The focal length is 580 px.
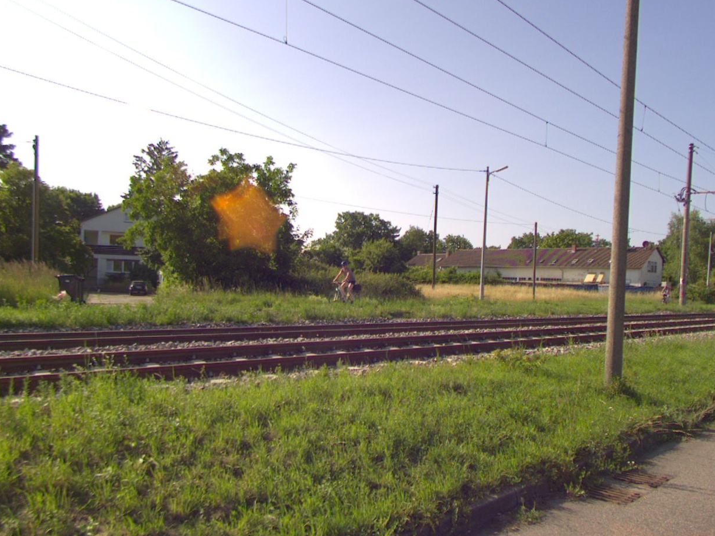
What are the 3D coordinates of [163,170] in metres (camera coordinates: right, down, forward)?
(-11.67, -5.62, 34.65)

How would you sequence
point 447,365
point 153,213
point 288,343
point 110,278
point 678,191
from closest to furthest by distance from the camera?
1. point 447,365
2. point 288,343
3. point 153,213
4. point 678,191
5. point 110,278

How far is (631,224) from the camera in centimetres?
764

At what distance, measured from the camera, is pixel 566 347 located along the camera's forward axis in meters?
10.4

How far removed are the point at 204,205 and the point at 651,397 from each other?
106 ft

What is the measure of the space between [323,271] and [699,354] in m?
30.0

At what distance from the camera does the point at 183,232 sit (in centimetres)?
3212

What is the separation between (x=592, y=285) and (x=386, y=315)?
2694 inches

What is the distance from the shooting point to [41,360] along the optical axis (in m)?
6.31

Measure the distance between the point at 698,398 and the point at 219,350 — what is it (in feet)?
21.1

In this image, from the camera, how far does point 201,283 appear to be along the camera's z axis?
3221cm

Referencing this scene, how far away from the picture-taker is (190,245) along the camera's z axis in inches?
1277

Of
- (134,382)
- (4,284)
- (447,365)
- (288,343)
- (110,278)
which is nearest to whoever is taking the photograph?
(134,382)

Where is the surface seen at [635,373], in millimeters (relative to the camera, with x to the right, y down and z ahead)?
(4110, 1507, 8816)

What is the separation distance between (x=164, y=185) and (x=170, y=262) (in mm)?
4332

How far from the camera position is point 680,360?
10.5 metres

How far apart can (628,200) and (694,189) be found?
36.8 m

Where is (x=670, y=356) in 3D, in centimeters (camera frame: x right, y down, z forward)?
(563, 155, 1076)

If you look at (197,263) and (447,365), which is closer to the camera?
(447,365)

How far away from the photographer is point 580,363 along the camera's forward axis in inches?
346

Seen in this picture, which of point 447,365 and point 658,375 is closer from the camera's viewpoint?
point 447,365

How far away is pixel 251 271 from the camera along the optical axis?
3405 cm

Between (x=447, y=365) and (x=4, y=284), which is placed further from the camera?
(x=4, y=284)
